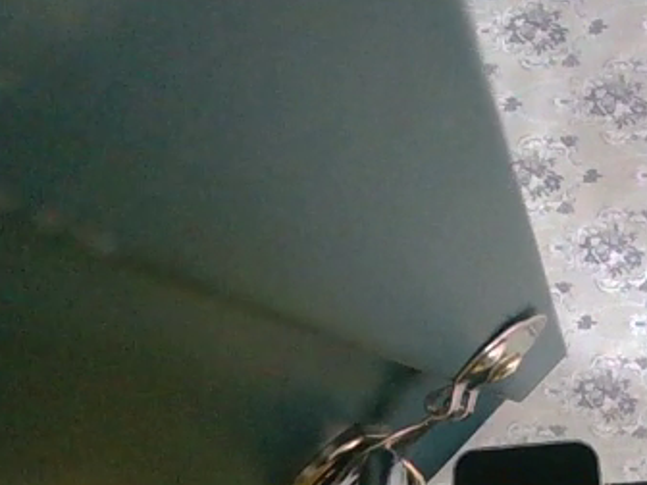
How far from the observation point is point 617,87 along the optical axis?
0.58 m

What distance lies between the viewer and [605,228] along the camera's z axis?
57.0 cm

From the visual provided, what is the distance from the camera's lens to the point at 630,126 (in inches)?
22.47

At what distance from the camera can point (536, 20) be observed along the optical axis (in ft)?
1.97

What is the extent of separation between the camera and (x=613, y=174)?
1.877 feet

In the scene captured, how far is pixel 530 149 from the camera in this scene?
0.59m

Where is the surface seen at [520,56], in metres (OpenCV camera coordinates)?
(0.157, -0.146, 0.604)

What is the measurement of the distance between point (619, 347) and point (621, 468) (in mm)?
94

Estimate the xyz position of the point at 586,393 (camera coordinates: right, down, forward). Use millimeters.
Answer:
(206, 118, 569)

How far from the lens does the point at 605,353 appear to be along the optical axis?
22.28 inches

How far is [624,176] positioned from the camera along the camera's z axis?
56.9 centimetres

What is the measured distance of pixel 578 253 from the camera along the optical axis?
576 mm

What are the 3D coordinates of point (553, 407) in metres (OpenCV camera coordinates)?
(0.182, 0.130, 0.577)
